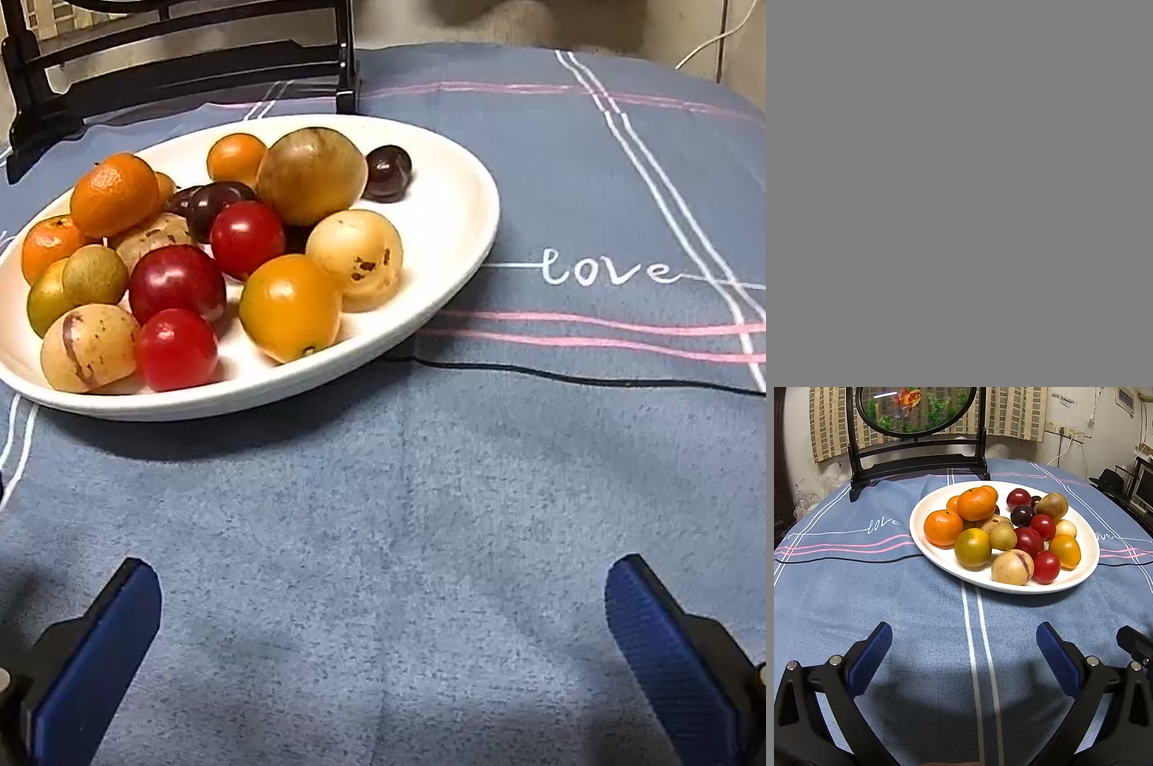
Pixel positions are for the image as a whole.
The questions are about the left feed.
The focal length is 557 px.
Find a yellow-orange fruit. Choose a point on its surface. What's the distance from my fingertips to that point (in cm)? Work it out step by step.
Where the fingertips would meet: at (391, 560), depth: about 12.9 cm
Yellow-orange fruit: at (289, 308), depth: about 18.2 cm
Ahead = object depth - fingertip depth = 18.2 - 12.9 = 5.3 cm
Right of the fingertips: about -3.4 cm
Down from the fingertips: about -6.9 cm
Straight-line distance = sqrt(ahead^2 + right^2 + down^2) = sqrt(5.3^2 + (-3.4)^2 + (-6.9)^2) = 9.3 cm
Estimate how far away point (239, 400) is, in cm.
16.5
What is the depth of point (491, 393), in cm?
19.2
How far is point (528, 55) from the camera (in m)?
0.498
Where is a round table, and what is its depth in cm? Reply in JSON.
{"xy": [663, 494], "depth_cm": 16.0}
